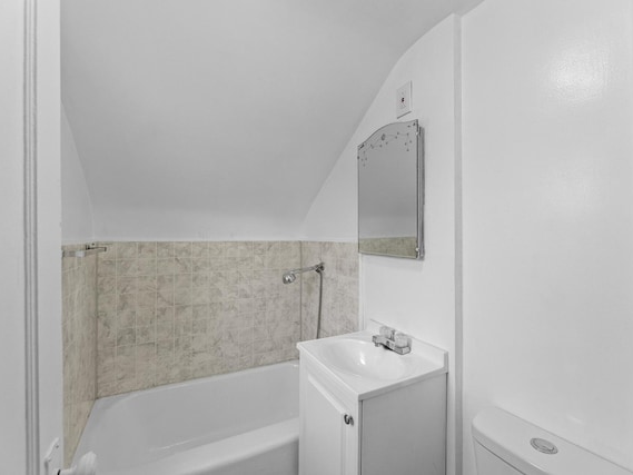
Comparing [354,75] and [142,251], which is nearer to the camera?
[354,75]

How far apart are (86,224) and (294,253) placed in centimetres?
130

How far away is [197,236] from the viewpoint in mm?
2013

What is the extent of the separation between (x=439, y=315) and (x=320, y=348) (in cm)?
55

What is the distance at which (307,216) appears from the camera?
7.48 ft

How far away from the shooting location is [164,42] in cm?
121

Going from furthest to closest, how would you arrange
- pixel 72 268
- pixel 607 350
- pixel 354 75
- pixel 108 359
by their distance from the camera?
pixel 108 359 → pixel 354 75 → pixel 72 268 → pixel 607 350

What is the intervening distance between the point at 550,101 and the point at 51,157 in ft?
4.08

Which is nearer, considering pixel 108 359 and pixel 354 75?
pixel 354 75

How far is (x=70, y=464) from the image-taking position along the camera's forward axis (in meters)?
1.21

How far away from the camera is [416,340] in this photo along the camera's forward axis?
1.29 m

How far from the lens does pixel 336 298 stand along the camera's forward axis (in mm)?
1894

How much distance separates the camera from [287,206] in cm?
217

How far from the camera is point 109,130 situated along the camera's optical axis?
1.43m

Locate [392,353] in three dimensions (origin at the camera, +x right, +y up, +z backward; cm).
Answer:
(34, -52, -132)

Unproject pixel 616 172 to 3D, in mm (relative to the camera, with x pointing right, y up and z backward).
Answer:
(773, 166, -765)

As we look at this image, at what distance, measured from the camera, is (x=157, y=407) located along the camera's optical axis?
1818mm

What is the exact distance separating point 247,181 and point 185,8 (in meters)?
0.94

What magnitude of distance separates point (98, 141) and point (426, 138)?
155 cm

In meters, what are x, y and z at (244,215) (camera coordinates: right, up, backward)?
(-0.52, 0.16, -2.11)

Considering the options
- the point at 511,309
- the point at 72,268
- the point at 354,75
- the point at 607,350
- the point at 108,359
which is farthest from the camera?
the point at 108,359

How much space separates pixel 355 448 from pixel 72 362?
1159 millimetres

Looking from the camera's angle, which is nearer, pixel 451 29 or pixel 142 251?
pixel 451 29
